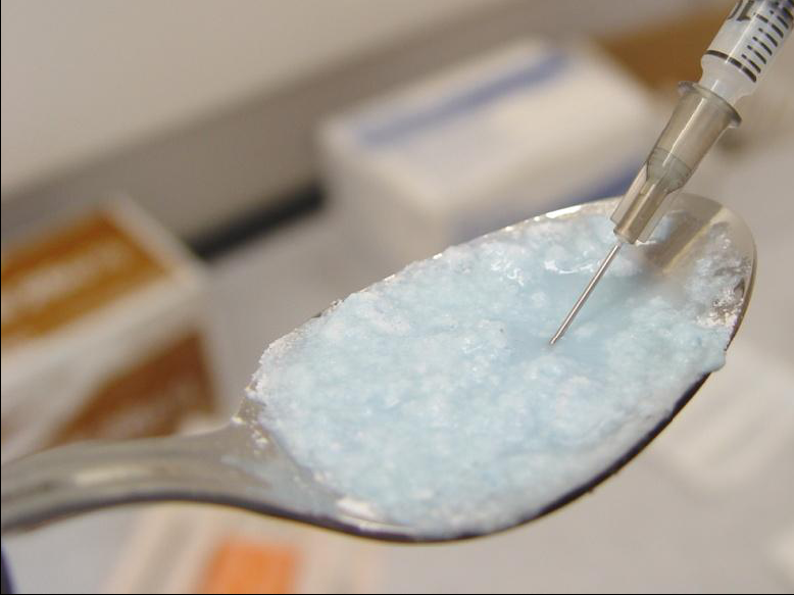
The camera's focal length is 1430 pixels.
Which one is more in the foreground, the spot at (84, 83) or the needle? the needle
Measure the straight-line distance from the needle at (587, 292) to the light blue substance on spoon at (489, 375). [centimeters] approximately 1.5 cm
Report the depth value at the light blue substance on spoon. [centimeters] approximately 15.8 cm
Between the spot at (178, 61) and the spot at (661, 481), how far is it? [centimeters] approximately 10.3 cm
From this vantage point, how far off is the spot at (178, 61)? [centimeters] approximately 22.6 cm
What is the depth value of the spot at (725, 430)? [centimeters] approximately 24.4 cm
How far is the spot at (725, 430) from the spot at (84, 83)? [centimeters] approximately 11.9 cm
